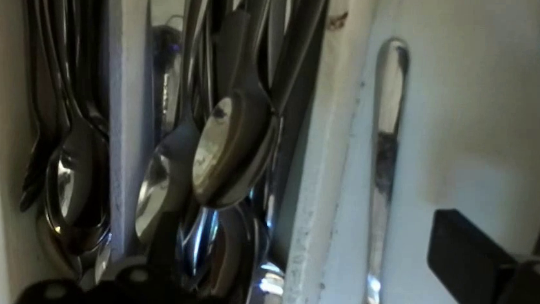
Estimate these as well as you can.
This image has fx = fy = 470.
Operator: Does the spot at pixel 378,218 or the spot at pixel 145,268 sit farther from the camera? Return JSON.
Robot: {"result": "spot at pixel 378,218"}
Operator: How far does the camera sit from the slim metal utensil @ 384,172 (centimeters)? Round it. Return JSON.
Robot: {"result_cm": 19}
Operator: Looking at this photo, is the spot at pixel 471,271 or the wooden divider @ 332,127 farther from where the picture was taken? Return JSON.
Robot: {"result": "wooden divider @ 332,127"}
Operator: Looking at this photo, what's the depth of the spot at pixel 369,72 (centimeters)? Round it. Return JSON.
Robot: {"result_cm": 18}
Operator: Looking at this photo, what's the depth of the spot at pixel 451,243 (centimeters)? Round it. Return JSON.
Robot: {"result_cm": 15}
